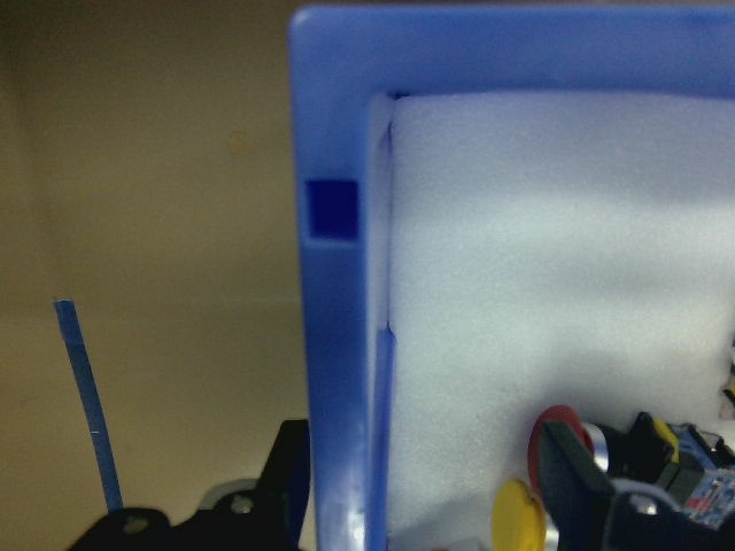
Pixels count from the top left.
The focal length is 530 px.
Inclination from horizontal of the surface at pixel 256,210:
0 degrees
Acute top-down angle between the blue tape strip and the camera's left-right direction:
88 degrees
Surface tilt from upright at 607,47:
85 degrees
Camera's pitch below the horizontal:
70 degrees
